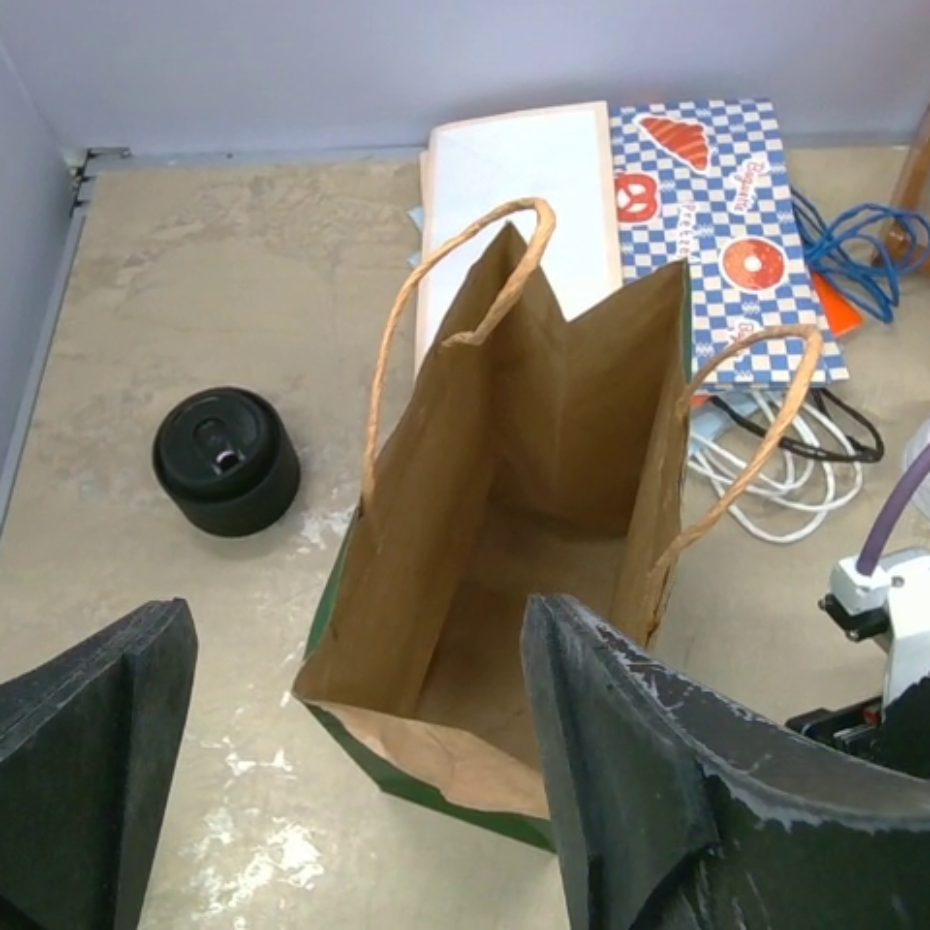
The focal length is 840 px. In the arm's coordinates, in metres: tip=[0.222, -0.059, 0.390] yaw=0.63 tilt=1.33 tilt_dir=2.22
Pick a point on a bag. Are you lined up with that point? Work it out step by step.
Bag: pixel (527, 469)
Spot straight below the gripper: (409, 743)
Error right in the picture ~ 0.057 m
Error up in the picture ~ 0.179 m
Picture right, in the arm's axes = (cos(yaw), sin(yaw)) = (cos(0.63), sin(0.63)) = (0.808, 0.589)
Picture up, in the arm's axes = (-sin(yaw), cos(yaw)) = (-0.589, 0.808)
Move = error right * picture right + error up * picture up = 0.057 * (0.808, 0.589) + 0.179 * (-0.589, 0.808) = (-0.059, 0.178) m
Goal = tip + move = (0.222, -0.059) + (-0.059, 0.178) = (0.163, 0.119) m
Distance to move = sqrt((-0.059)**2 + 0.178**2) = 0.188 m
Lined up (within 0.02 m)? 0.188 >= 0.02, so no
